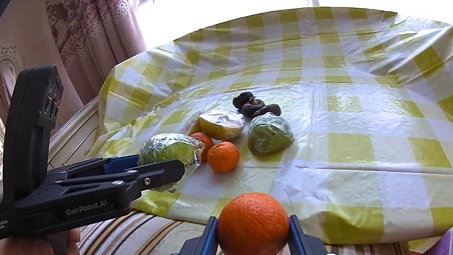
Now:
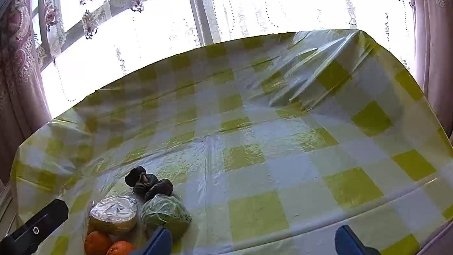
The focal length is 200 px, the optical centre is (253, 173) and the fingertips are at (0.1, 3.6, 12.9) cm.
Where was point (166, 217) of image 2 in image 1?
[276, 129]
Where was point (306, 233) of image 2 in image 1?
[388, 171]
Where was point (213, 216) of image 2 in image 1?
[314, 140]
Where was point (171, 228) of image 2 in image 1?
[277, 139]
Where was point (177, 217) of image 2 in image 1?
[284, 132]
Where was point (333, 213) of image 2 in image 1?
[411, 165]
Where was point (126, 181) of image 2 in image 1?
[233, 102]
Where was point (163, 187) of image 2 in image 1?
[273, 109]
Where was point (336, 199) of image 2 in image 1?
[415, 156]
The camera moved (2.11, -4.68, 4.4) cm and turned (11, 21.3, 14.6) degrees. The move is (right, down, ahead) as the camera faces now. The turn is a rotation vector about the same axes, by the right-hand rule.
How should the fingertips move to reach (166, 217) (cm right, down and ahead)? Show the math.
Same point in image 1: (276, 129)
Lens distortion: too large to triangulate
Estimated depth ≈ 18.9 cm
Right of the camera ≈ -8.9 cm
Down from the camera ≈ 4.5 cm
From the fingertips = (right, down, depth) − fingertips = (-8.9, 4.5, 18.9) − (0.1, 3.6, 12.9) = (-9.0, 0.9, 6.0) cm
Between the fingers? no
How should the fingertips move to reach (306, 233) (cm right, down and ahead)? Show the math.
Same point in image 1: (388, 171)
Lens distortion: too large to triangulate
Estimated depth ≈ 17.8 cm
Right of the camera ≈ 5.0 cm
Down from the camera ≈ 5.6 cm
From the fingertips = (right, down, depth) − fingertips = (5.0, 5.6, 17.8) − (0.1, 3.6, 12.9) = (4.9, 2.0, 4.9) cm
Between the fingers? no
